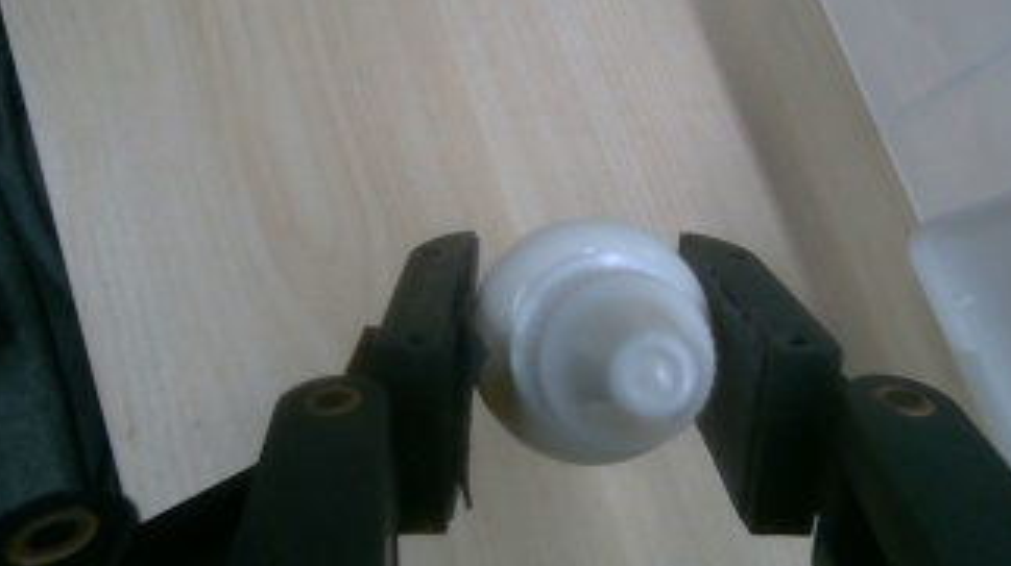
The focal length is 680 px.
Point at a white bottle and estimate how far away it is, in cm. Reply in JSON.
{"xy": [593, 379], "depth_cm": 7.5}
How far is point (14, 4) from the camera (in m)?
0.180
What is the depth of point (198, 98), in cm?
17.9
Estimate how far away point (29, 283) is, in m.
0.254
